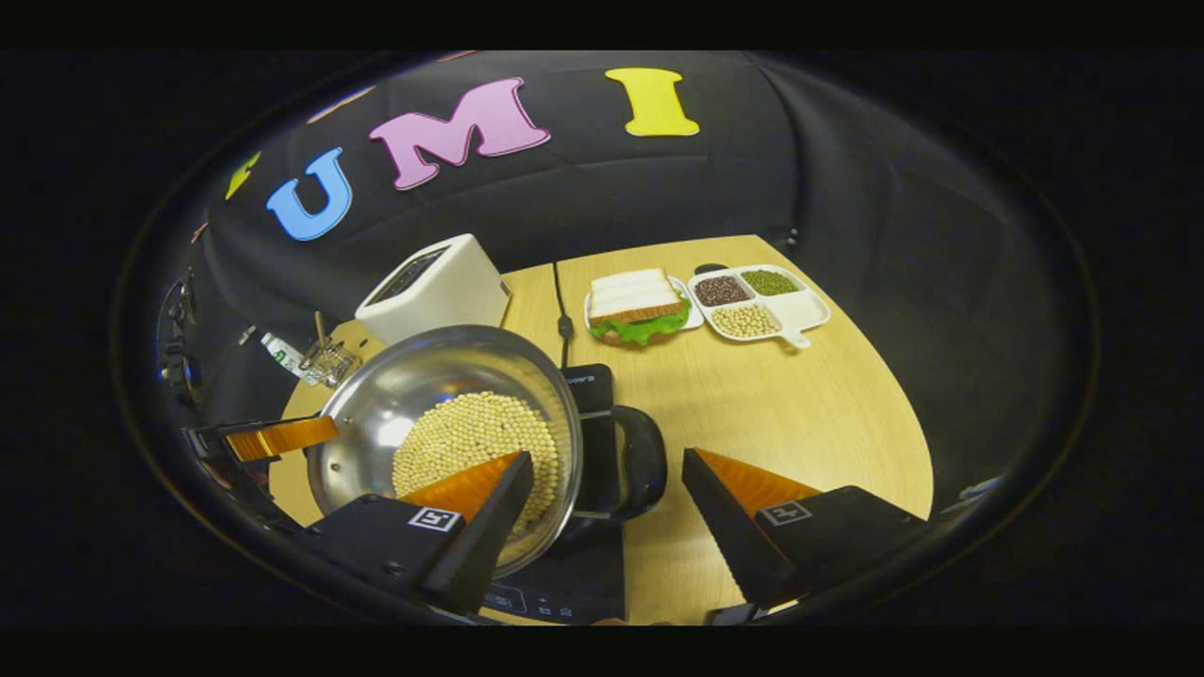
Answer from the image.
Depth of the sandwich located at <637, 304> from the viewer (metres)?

0.265m

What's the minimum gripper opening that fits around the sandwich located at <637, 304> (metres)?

0.099m

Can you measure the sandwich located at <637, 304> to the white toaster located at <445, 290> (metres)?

0.208m

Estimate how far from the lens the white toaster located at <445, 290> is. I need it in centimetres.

26.9cm

